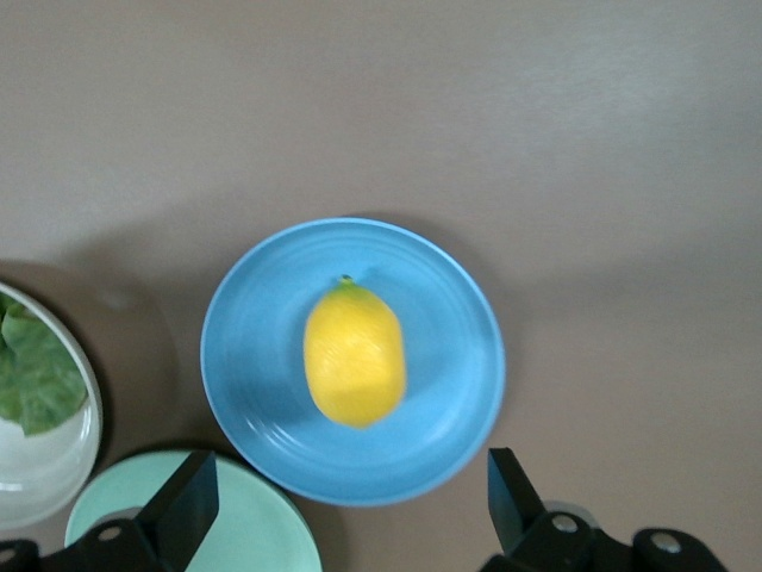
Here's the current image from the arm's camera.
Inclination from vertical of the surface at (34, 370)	87 degrees
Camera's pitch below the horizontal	77 degrees
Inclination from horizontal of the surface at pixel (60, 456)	19 degrees
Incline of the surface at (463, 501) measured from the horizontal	0 degrees
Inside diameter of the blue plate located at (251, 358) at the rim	0.19 metres
